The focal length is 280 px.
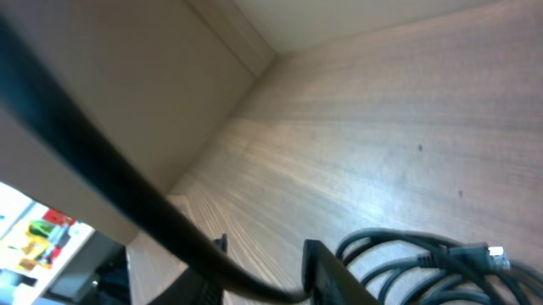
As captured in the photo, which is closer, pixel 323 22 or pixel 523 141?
pixel 523 141

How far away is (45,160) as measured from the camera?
2.321 ft

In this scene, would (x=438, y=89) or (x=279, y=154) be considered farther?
(x=279, y=154)

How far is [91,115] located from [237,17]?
1.700 feet

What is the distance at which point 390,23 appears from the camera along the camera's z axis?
1.871 feet

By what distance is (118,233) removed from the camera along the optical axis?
821mm

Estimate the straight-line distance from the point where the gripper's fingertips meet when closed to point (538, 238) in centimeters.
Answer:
26.0

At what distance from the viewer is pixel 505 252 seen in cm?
23.3

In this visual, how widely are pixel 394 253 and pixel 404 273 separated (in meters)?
0.02

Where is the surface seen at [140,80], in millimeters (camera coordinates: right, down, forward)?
(-366, -205, 781)

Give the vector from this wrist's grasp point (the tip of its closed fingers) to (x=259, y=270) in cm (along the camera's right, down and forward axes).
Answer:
(-1.4, 14.3, 31.5)

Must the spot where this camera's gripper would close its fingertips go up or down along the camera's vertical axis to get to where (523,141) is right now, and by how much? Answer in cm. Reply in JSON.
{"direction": "up", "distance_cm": 4.6}

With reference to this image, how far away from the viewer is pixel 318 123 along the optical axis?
54.1cm

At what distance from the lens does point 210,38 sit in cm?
85.2

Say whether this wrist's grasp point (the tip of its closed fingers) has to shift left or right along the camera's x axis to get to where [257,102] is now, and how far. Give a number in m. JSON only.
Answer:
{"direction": "left", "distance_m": 0.033}

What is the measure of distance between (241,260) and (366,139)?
0.918 feet

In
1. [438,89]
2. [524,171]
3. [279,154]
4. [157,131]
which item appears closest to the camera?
[524,171]

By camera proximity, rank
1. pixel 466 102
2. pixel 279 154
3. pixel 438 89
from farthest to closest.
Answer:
pixel 279 154 > pixel 438 89 > pixel 466 102

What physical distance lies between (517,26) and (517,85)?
11.0 centimetres

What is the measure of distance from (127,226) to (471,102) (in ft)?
2.91

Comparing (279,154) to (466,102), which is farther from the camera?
(279,154)

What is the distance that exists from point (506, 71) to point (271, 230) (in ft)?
1.25

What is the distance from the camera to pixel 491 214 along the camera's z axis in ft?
0.84

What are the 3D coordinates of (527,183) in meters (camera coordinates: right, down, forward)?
(0.239, 0.029, 0.252)

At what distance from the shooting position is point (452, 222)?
0.27 m

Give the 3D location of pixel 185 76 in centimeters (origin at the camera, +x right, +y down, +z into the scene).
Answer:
(-25.5, -23.0, 84.0)

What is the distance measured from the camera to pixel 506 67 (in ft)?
1.10
